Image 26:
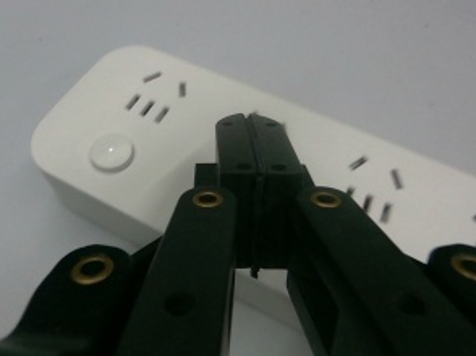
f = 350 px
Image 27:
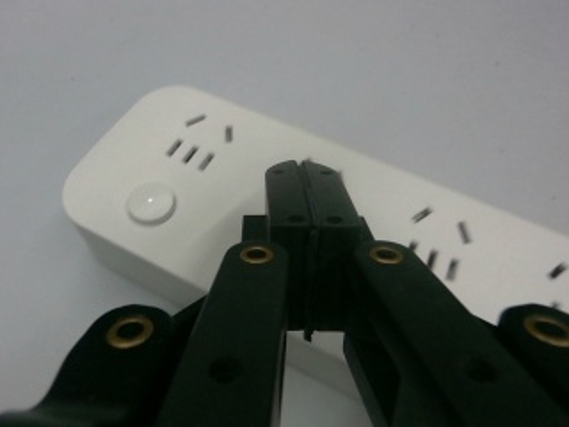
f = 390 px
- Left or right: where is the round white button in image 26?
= left
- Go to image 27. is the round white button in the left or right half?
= left
